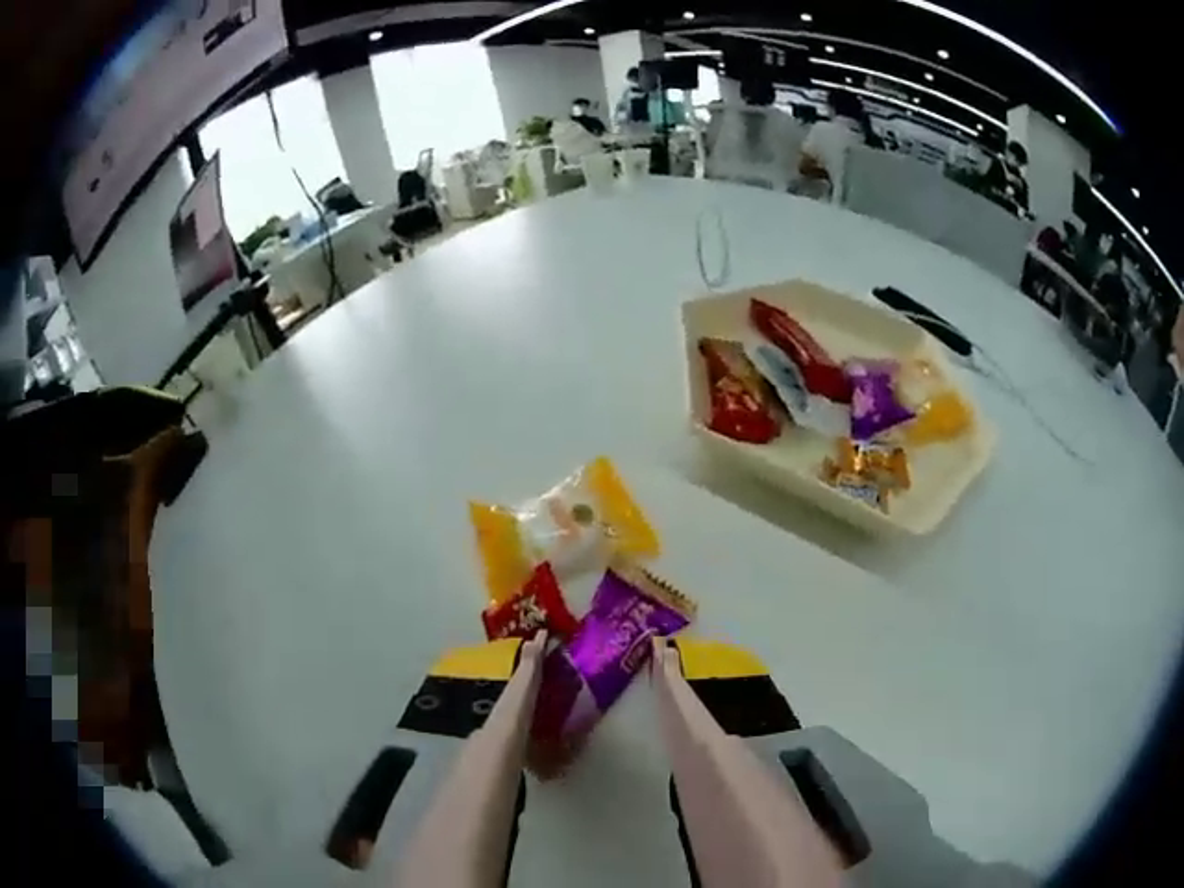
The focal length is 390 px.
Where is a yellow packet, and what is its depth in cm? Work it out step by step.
Pixel: (585, 522)
Endpoints: (480, 551), (634, 504)
Apparent size = sqrt((634 - 480)^2 + (551 - 504)^2) = 161 px
Real size: about 7.0 cm
Depth = focal length * real size / apparent size = 390 * 7.0 / 161 = 17.0 cm
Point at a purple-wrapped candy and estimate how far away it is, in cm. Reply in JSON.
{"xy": [594, 666], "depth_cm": 12.4}
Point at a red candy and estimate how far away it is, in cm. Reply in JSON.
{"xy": [824, 378], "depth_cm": 20.3}
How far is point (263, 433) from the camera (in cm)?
26.8
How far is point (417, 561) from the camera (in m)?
0.173
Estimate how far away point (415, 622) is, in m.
0.152
